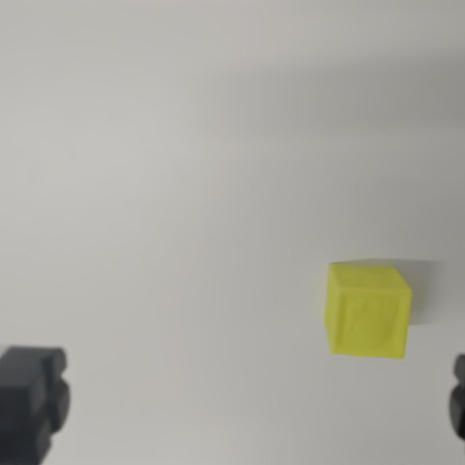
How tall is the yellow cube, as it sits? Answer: 2.0 inches
